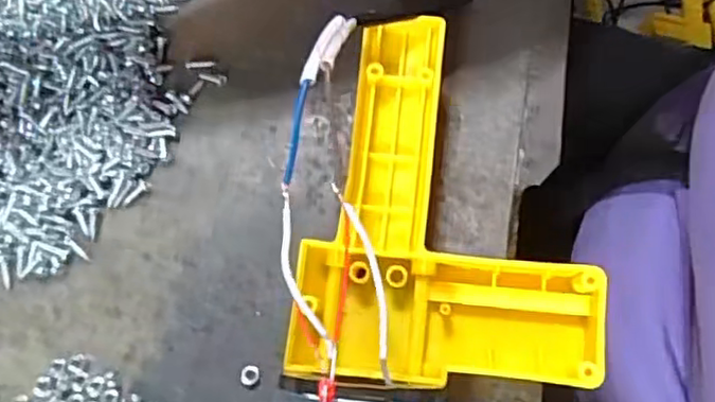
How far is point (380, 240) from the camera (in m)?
0.25
